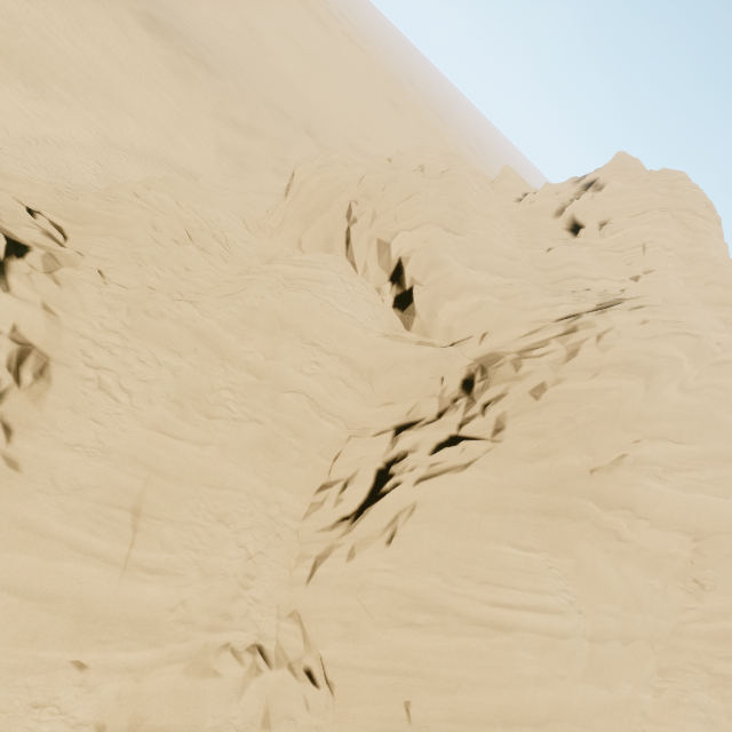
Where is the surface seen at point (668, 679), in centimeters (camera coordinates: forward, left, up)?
(1457, -1204, -1250)

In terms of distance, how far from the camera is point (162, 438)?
36.3ft

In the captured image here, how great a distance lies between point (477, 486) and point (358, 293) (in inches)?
422

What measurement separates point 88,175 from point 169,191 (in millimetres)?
15461

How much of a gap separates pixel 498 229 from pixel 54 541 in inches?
802

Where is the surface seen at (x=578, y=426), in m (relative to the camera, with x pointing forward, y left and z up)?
(12.45, -7.21, -2.04)

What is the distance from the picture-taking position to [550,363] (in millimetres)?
13250

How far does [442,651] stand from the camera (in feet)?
33.9

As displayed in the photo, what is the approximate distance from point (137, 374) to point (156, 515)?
418cm

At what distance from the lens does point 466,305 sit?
16062 millimetres

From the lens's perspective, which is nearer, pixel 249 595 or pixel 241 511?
pixel 249 595

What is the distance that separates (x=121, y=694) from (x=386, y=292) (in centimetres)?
1739

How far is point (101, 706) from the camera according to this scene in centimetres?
833

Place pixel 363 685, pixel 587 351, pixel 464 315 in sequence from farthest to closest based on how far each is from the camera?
pixel 464 315 → pixel 587 351 → pixel 363 685

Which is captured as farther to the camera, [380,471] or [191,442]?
[380,471]

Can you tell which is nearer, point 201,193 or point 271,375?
point 271,375

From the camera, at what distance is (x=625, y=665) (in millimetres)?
12258

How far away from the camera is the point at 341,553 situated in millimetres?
12039

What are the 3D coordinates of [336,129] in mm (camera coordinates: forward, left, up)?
(78688, 6270, 50778)

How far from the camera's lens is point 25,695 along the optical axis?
7664 mm

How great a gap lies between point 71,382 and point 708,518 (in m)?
22.1

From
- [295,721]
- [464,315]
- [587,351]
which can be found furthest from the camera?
[464,315]

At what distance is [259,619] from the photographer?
420 inches
